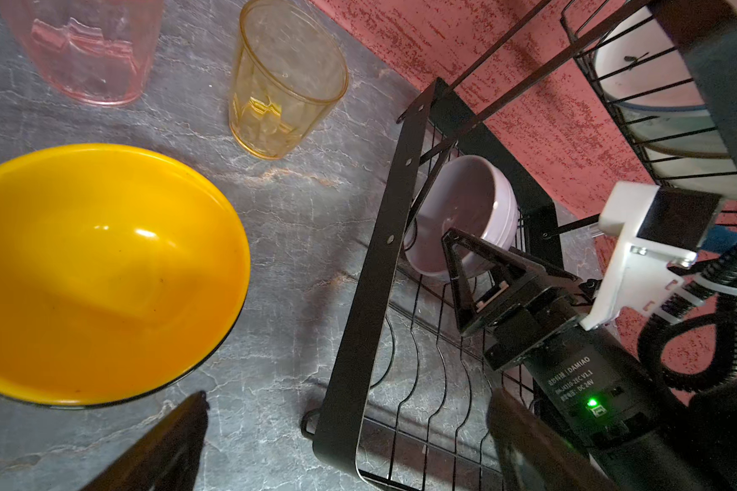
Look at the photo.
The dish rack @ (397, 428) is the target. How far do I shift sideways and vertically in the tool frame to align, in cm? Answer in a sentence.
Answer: Aligning the claw with the dish rack @ (397, 428) in gripper coordinates takes 4.6 centimetres right and 16.1 centimetres down.
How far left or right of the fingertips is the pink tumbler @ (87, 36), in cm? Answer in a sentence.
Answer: The lateral move that lines the hand up with the pink tumbler @ (87, 36) is 14.0 centimetres left.
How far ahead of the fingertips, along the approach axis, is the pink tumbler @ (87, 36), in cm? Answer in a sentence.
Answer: Projected onto the approach axis, the distance from the fingertips to the pink tumbler @ (87, 36) comes to 12.7 centimetres.
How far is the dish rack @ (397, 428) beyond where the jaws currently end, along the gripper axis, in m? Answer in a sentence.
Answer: Depth-wise, along the approach, the dish rack @ (397, 428) lies in front of the fingers by 0.095 metres.
